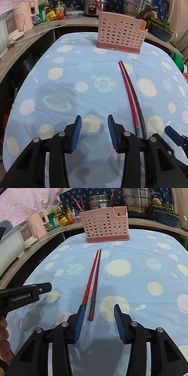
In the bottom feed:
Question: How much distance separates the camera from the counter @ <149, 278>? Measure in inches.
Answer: 6.7 in

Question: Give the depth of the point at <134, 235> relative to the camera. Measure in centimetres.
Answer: 34.6 cm

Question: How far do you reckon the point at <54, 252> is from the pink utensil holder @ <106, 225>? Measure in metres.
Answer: 0.276 m

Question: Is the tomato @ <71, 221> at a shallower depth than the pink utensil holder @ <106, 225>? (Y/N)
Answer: N

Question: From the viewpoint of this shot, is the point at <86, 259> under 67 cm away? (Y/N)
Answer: Y

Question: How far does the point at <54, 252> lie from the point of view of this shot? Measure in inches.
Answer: 16.0 in

